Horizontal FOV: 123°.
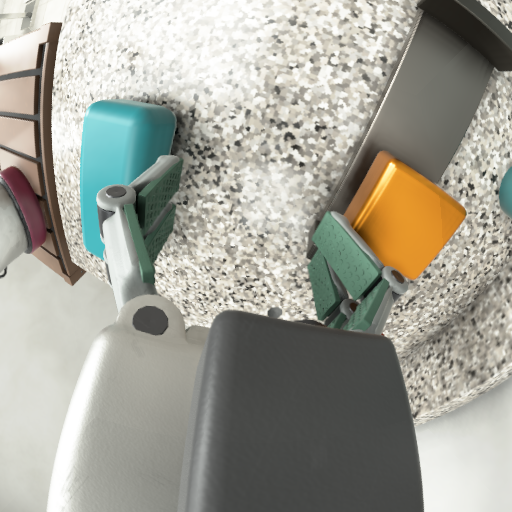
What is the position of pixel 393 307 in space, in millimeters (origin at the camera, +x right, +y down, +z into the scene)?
(156, 58, 235)

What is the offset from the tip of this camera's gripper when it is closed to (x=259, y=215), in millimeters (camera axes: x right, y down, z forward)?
(5, -19, 76)

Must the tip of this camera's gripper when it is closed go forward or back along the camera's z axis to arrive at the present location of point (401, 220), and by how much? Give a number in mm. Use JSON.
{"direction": "back", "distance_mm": 24}

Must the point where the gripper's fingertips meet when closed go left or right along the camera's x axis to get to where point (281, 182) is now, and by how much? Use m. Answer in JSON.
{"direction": "right", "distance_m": 0.023}

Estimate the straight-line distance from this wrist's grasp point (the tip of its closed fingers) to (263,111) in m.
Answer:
0.094

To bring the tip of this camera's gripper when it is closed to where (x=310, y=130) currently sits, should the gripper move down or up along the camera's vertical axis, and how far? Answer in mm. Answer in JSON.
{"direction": "up", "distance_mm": 76}

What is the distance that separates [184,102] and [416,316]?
1.080 ft

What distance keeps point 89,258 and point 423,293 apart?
47.3 cm

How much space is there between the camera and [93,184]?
15.8cm

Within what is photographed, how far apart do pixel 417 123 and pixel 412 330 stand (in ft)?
0.798

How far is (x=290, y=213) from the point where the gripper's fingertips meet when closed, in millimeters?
77

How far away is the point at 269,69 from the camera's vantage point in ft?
0.445

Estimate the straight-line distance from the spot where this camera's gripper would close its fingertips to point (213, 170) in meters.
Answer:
0.090

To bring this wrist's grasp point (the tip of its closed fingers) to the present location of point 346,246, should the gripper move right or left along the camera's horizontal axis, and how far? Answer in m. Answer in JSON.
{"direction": "right", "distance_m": 0.046}

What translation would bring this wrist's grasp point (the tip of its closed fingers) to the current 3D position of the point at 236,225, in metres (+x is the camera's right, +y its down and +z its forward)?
(-0.017, -0.011, 0.088)

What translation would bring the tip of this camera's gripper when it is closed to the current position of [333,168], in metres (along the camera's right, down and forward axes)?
(0.062, -0.051, 0.035)

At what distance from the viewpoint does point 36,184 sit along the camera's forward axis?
0.267m

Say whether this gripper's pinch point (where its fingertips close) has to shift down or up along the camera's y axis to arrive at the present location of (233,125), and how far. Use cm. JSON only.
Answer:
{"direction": "up", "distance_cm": 8.6}

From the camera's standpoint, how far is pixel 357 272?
0.346 ft

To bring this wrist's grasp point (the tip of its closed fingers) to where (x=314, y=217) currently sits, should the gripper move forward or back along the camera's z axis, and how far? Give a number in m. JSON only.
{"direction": "forward", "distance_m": 0.064}
